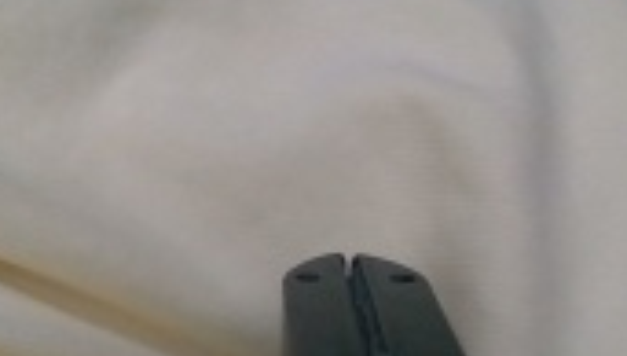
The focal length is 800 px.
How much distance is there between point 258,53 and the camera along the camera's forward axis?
110mm

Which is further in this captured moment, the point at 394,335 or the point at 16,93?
the point at 16,93

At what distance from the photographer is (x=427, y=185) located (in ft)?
0.328

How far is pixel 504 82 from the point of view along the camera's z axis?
0.106 m

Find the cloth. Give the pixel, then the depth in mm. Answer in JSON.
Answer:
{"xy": [240, 67], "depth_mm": 107}

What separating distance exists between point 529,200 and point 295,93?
3.2 cm

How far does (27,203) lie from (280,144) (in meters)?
0.031

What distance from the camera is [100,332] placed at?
90 mm

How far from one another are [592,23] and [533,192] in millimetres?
31

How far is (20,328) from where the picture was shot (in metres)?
0.084

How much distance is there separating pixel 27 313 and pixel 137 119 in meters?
0.028

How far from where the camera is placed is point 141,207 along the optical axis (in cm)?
9.4

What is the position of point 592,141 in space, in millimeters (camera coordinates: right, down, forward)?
(35, -4, 103)

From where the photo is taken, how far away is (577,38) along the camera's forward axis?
113 mm

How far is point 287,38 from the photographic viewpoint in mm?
112

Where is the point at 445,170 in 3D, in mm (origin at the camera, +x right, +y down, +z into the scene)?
(16, -1, 100)
